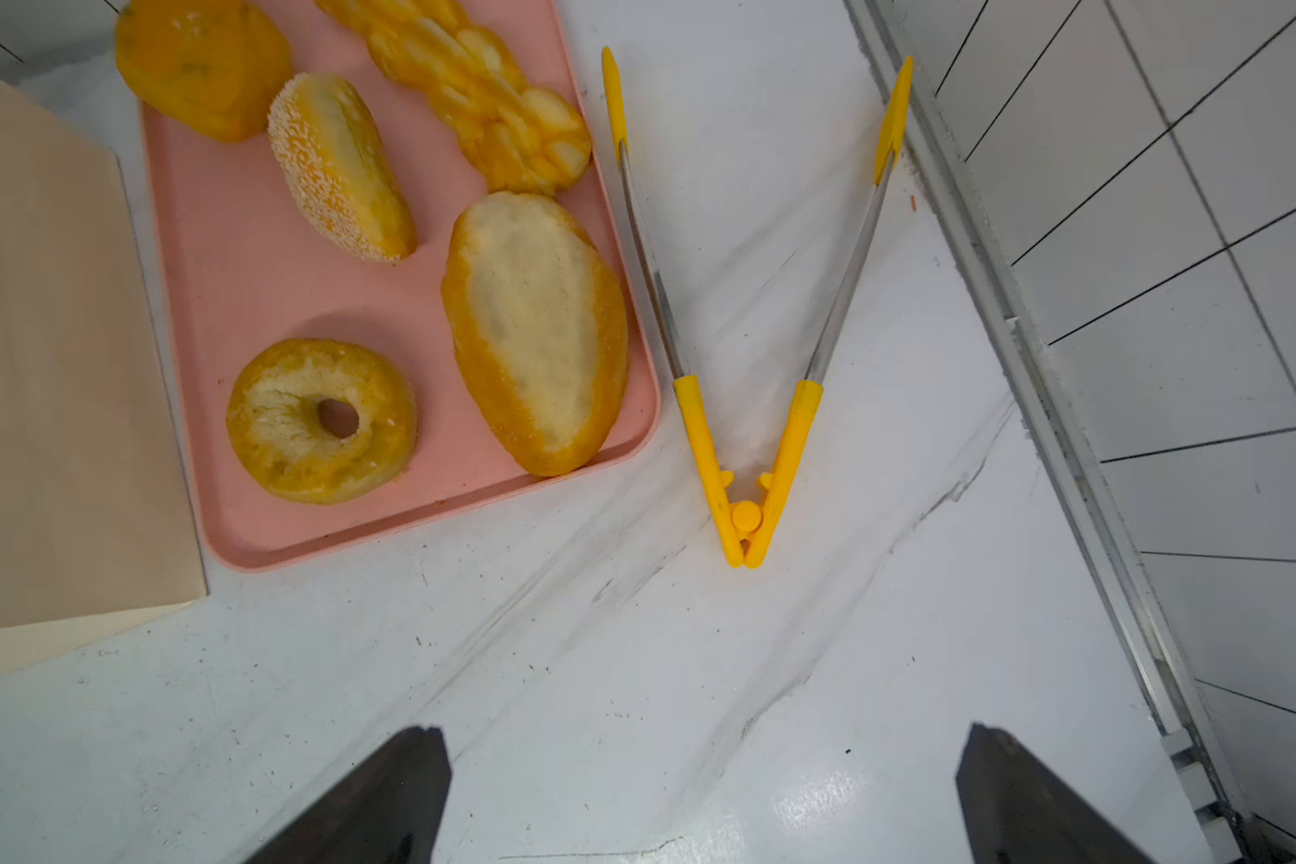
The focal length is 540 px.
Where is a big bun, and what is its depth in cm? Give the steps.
Pixel: (536, 334)
Edges: (456, 351), (624, 311)
Apparent size = √((624 - 456)² + (351 - 311)²) = 173 px
Physical size ≈ 8.7 cm
Depth = focal length · physical size / apparent size = 540 · 8.7 / 173 = 27.2 cm
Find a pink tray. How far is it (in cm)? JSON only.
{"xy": [199, 241], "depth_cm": 33.8}
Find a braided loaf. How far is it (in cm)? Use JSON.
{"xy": [468, 90], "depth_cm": 32.8}
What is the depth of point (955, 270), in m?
0.343
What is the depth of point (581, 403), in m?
0.281
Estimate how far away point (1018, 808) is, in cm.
7.5
